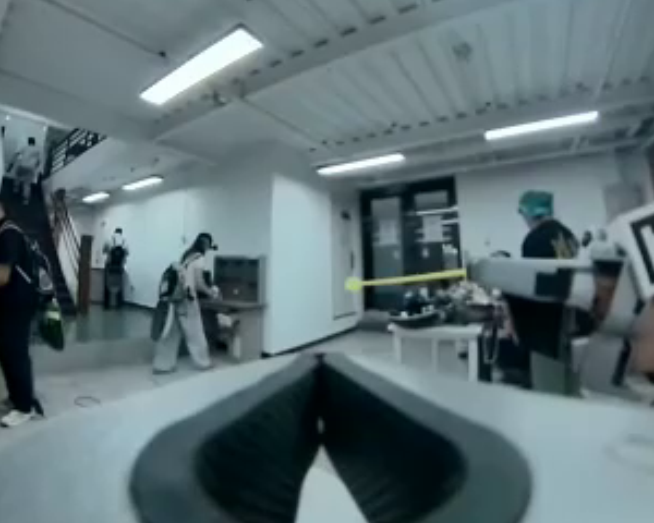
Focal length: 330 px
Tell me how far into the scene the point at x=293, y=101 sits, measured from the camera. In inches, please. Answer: approx. 129.9 in
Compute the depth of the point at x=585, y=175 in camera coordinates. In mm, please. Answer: approx. 4305 mm
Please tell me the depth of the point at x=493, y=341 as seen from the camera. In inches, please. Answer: approx. 88.9 in
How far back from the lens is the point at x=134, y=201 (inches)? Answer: approx. 214.2 in
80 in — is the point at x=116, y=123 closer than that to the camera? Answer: no
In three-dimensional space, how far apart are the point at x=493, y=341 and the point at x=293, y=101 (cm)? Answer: approx. 299.2 cm
